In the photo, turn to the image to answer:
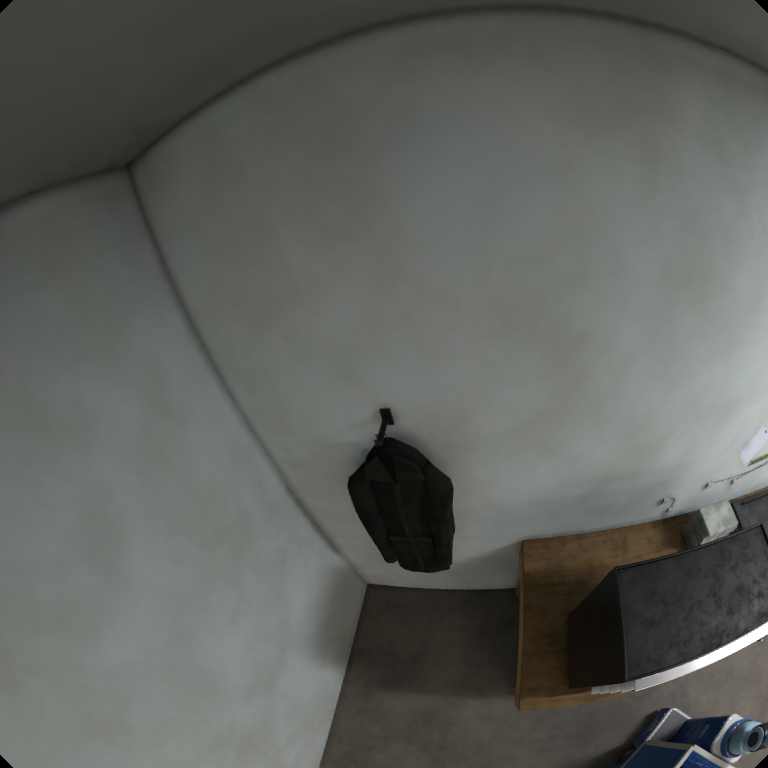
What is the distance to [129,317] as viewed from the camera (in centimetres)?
65.8

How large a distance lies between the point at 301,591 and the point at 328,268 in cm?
139.3

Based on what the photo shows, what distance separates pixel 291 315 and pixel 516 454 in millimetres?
790

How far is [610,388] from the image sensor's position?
0.738 m

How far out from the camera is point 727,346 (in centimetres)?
55.1

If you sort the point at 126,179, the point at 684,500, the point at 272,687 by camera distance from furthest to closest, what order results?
the point at 684,500 > the point at 272,687 > the point at 126,179

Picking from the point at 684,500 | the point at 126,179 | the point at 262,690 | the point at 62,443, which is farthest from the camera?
the point at 684,500

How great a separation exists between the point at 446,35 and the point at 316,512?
1.732 meters

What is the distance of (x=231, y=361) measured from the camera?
94.1cm

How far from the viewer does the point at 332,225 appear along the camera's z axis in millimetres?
639

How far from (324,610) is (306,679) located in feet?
1.382

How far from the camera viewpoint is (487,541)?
4.363ft

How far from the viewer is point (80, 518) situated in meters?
0.457

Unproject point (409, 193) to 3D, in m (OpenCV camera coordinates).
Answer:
(0.052, -0.385, 0.570)

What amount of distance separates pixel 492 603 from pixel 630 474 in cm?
134.1

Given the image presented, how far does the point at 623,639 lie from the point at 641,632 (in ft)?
0.195

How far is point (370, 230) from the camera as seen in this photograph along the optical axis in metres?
0.634

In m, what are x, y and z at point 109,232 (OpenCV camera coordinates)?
(-0.728, -0.402, 0.564)

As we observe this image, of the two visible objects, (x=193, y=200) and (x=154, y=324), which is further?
(x=154, y=324)

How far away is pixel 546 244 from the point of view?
0.572 m

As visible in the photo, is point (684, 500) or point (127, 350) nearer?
point (127, 350)

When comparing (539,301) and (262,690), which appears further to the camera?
(262,690)

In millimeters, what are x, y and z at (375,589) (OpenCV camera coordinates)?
(-60, 1456, 1960)
